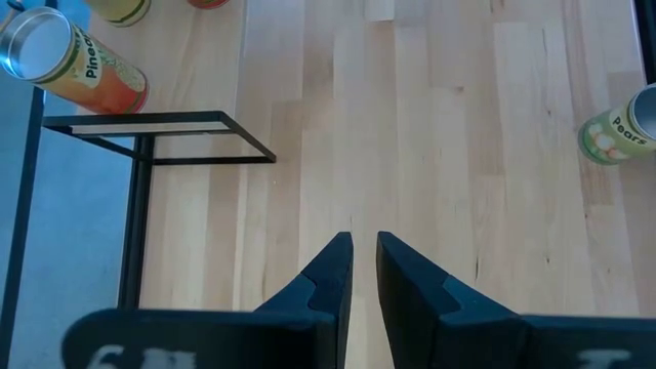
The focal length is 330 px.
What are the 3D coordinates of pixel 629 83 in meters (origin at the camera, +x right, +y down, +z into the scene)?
(0.405, -0.142, 0.444)

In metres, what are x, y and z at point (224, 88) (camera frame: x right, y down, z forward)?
(-0.116, -0.109, 0.362)

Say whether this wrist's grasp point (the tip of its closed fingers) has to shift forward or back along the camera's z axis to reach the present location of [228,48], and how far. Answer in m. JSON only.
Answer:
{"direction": "forward", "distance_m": 0.261}

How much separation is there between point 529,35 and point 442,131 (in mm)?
191

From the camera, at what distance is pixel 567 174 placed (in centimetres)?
43.6

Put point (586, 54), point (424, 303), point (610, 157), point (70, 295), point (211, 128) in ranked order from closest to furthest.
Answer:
point (424, 303)
point (211, 128)
point (610, 157)
point (586, 54)
point (70, 295)

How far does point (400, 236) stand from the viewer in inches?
17.83

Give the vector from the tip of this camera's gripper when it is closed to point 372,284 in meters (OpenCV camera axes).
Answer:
(0.046, 0.111, 0.338)

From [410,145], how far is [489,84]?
0.142 m

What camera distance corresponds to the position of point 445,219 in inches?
17.63

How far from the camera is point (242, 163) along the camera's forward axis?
50.2 cm

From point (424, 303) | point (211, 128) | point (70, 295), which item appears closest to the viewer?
point (424, 303)

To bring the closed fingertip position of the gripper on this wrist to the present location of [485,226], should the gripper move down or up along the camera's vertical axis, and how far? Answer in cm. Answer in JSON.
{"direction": "down", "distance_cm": 3.1}

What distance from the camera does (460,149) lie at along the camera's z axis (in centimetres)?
46.0

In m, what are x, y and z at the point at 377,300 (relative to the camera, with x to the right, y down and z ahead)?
(0.063, 0.151, 0.443)

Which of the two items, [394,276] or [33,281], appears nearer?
[394,276]

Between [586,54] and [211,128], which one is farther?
[586,54]

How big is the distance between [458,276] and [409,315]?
0.402 meters

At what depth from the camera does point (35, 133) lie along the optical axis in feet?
5.167

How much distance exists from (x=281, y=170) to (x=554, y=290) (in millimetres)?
395

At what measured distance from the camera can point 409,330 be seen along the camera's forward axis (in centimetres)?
7.2

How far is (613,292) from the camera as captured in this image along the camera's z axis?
0.406m

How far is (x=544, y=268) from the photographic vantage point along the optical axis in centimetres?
42.1

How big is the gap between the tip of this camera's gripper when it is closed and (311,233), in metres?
0.366

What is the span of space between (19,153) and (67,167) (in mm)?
273

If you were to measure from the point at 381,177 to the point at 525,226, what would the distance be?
0.648 ft
